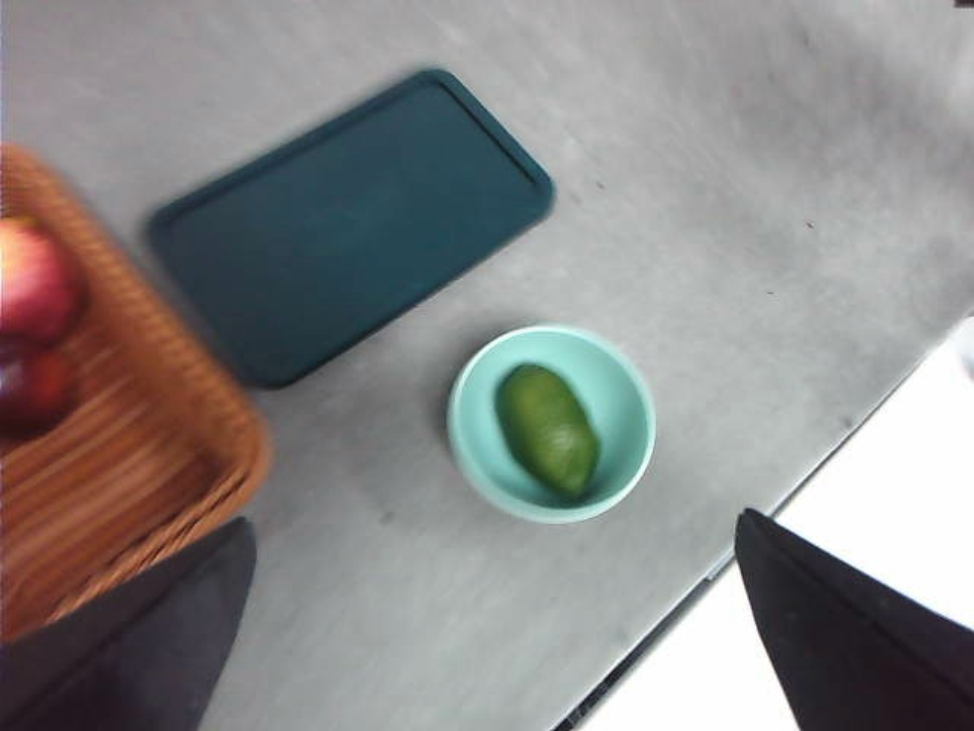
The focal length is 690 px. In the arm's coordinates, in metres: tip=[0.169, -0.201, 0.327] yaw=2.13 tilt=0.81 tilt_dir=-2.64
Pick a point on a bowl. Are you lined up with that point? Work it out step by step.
Bowl: at (623, 399)
Where the gripper would land if lowered straight down: (466, 650)
Error right in the picture ≈ 0.094 m
Error up in the picture ≈ 0.141 m
Picture right, in the arm's axes = (cos(yaw), sin(yaw)) = (cos(2.13), sin(2.13)) = (-0.531, 0.848)
Picture up, in the arm's axes = (-sin(yaw), cos(yaw)) = (-0.848, -0.531)
Move = error right × picture right + error up × picture up = 0.094 × (-0.531, 0.848) + 0.141 × (-0.848, -0.531) = (-0.169, 0.005) m
New position = tip + move = (0.169, -0.201) + (-0.169, 0.005) = (0.000, -0.196) m
Distance to move = √((-0.169)² + 0.005²) = 0.169 m
Lined up (within 0.02 m)? 0.169 ≥ 0.02, so no
